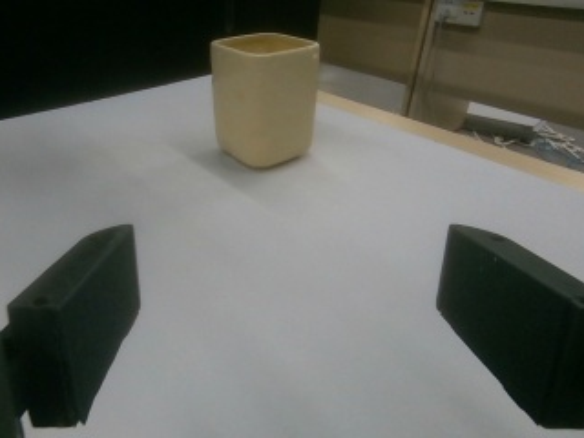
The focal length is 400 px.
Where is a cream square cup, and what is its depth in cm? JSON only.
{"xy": [265, 99], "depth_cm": 35.3}
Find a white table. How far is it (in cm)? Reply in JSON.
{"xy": [249, 274], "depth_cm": 27.5}
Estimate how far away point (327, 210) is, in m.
0.338
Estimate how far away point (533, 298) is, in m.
0.071
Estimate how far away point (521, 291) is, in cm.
7.4
